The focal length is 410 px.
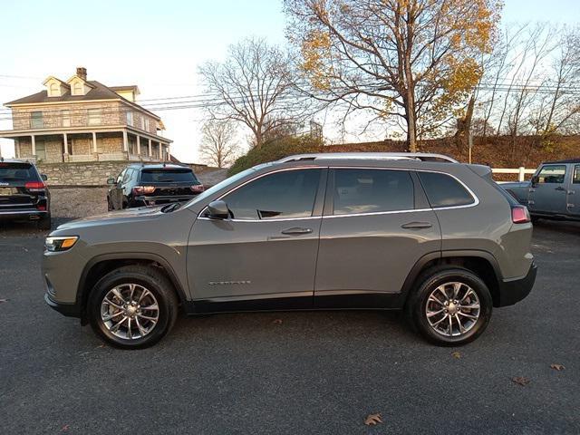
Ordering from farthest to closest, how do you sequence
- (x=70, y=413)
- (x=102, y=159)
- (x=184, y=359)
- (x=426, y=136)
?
1. (x=102, y=159)
2. (x=426, y=136)
3. (x=184, y=359)
4. (x=70, y=413)

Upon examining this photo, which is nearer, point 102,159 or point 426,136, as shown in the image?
point 426,136

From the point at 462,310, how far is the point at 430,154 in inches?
62.1

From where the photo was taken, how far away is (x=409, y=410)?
9.20 feet

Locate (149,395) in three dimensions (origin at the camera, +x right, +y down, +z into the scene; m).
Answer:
(-1.01, 1.29, 2.99)

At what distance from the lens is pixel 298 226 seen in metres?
3.67

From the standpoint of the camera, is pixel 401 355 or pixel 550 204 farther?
pixel 550 204

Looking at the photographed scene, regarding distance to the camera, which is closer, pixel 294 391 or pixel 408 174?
pixel 294 391

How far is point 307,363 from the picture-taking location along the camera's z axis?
347 cm

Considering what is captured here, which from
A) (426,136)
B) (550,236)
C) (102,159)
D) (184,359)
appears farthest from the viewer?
(102,159)

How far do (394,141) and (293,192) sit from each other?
909 inches

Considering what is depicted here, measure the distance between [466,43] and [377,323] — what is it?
60.3 feet

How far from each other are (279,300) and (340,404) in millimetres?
1107

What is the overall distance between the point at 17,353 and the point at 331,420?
2855 mm

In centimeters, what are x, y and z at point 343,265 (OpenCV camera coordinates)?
(48, 43, 371)

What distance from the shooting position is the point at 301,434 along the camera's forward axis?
2.56 meters

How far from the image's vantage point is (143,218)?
374cm

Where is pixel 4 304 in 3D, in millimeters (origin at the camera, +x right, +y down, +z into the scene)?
(-3457, 1057, 4996)

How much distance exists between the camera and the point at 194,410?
281 cm

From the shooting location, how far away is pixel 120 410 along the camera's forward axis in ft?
9.23

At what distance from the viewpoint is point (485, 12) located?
60.0ft

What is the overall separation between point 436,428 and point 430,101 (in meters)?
20.4

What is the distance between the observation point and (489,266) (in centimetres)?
388
